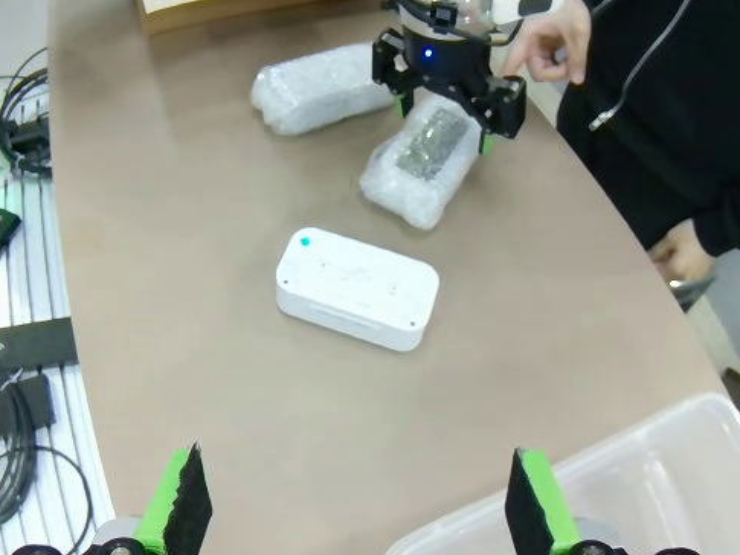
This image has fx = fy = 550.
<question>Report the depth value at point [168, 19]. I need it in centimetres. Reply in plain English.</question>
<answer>Point [168, 19] sits 67.8 centimeters from the camera.</answer>
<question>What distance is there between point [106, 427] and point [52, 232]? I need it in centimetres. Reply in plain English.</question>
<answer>The real-world distance between point [106, 427] and point [52, 232] is approximately 38.7 centimeters.</answer>
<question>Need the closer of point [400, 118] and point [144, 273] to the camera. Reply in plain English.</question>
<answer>In the depth comparison of point [400, 118] and point [144, 273], the closer one is point [144, 273].</answer>
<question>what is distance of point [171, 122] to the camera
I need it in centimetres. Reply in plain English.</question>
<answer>Point [171, 122] appears at a camera distance of 60.1 centimeters.</answer>
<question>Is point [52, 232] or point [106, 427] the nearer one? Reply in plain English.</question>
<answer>Between point [52, 232] and point [106, 427], the one that comes first in depth is point [106, 427].</answer>
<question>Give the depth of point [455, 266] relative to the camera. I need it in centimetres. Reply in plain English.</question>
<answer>From the look of it, point [455, 266] is 54.2 centimeters from the camera.</answer>
